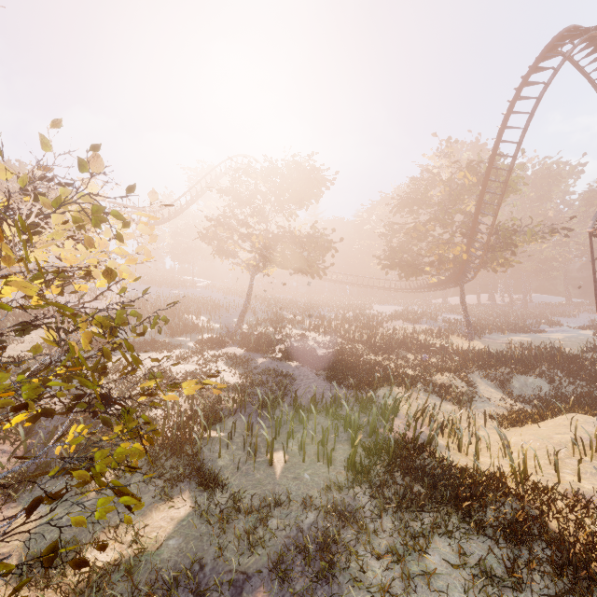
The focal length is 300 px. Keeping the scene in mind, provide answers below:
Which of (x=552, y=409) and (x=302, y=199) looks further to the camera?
(x=302, y=199)

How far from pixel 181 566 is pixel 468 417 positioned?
12.9m

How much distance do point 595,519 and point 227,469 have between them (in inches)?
343

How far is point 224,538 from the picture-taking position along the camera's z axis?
5.96m

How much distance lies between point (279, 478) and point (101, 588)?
398 cm

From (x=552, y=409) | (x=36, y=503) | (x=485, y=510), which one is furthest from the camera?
(x=552, y=409)

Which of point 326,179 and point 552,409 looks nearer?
point 552,409

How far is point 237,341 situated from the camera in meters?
23.0

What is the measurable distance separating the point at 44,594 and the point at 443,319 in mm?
45550

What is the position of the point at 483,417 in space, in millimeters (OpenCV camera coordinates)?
(9179, 5896, 14797)

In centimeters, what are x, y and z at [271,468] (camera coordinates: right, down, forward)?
(-73, 469, 822)

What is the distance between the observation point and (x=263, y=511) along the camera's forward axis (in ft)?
21.9

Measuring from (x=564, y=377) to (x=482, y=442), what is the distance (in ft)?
36.1

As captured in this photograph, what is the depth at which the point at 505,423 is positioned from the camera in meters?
14.2

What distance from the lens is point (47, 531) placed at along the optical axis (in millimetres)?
6004

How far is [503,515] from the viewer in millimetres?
7059

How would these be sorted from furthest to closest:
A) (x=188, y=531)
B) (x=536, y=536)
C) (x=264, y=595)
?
(x=536, y=536), (x=188, y=531), (x=264, y=595)

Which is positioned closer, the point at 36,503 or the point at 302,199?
the point at 36,503

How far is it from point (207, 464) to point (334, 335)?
2215 cm

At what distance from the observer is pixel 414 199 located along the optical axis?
3078cm

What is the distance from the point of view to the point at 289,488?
745cm

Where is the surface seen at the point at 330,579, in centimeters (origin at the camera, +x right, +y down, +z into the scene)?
(53, 461, 489)

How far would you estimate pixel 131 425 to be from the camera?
258cm
